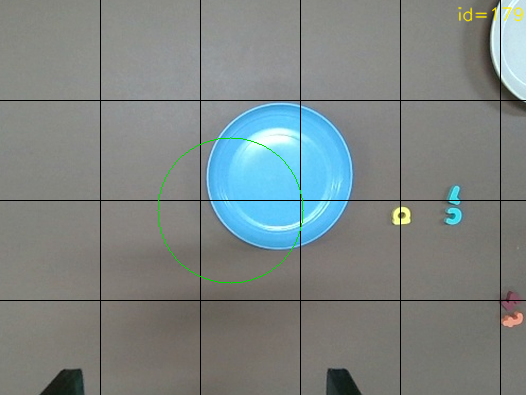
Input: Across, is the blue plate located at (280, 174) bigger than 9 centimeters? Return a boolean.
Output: true
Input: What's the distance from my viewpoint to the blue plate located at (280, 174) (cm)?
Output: Roughly 57.0 centimeters.
